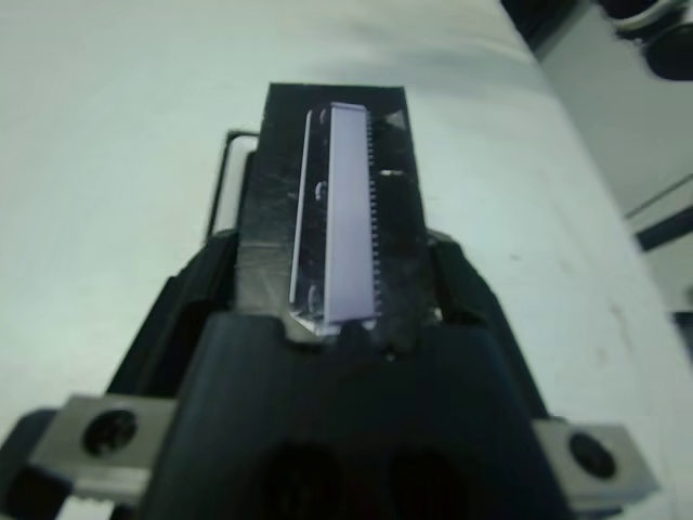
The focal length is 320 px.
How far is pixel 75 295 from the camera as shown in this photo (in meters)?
0.124

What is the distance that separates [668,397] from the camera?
0.163 m

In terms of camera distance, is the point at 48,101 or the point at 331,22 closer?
the point at 48,101

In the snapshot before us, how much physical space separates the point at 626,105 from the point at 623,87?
0.063 metres

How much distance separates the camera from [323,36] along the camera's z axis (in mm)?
262

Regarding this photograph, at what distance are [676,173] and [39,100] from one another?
50.96 inches

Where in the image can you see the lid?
(335,206)

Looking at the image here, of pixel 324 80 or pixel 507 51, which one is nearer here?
pixel 324 80

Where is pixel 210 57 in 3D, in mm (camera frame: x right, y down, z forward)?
(-81, -138, 215)

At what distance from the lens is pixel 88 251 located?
134mm

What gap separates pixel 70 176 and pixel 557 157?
0.318 meters

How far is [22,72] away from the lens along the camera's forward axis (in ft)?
0.570

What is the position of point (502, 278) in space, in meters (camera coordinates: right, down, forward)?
(0.096, 0.009, 0.177)

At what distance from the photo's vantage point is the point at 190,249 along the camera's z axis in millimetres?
145

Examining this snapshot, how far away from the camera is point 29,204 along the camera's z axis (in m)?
0.138

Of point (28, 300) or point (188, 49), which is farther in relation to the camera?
point (188, 49)

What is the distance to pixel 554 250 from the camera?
0.646 ft

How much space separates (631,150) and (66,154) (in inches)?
52.80
